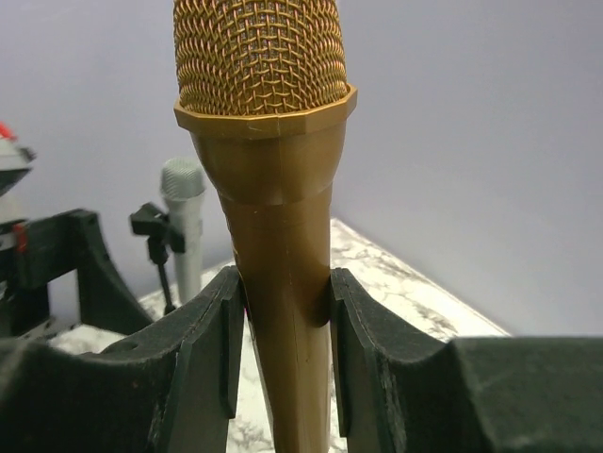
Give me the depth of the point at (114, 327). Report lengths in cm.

It's roughly 31.1 centimetres from the lens.

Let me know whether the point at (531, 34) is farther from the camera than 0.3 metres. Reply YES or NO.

YES

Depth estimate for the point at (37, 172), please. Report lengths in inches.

It's about 22.3 inches away.

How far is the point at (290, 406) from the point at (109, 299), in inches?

About 8.8 inches, straight-line.

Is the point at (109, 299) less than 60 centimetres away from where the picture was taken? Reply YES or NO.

YES

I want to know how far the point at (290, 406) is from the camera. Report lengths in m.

Its depth is about 0.144 metres.

